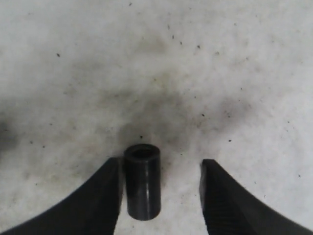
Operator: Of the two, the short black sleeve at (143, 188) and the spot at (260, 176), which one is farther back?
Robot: the spot at (260, 176)
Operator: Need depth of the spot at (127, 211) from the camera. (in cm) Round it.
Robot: 12 centimetres
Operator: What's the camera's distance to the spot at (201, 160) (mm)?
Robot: 142 millimetres
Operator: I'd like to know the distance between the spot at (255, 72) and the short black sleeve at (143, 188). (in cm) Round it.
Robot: 9 centimetres
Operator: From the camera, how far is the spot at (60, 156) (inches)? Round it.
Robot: 4 inches
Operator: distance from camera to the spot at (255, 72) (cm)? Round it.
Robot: 14 centimetres
